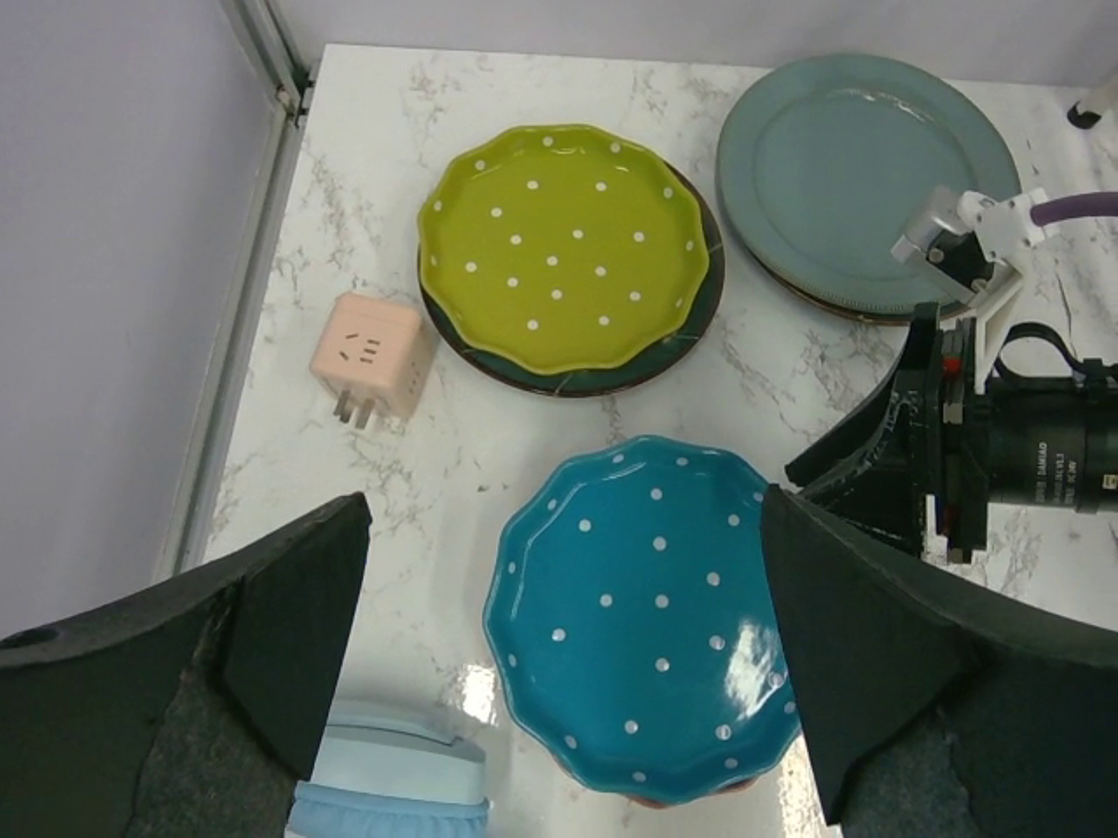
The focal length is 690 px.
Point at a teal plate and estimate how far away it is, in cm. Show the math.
Position in the image: (631, 620)
Endpoints: (610, 450), (659, 802)
Size in the image = sqrt((659 - 610)^2 + (802 - 450)^2) = 355 px
Actual size ≈ 19.2 cm
Depth = focal length * actual size / size in the image = 690 * 19.2 / 355 = 37.3 cm
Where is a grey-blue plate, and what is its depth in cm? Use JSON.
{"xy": [835, 147], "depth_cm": 51.2}
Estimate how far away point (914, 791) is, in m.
0.083
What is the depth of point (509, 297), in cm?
46.3
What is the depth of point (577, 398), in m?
0.470
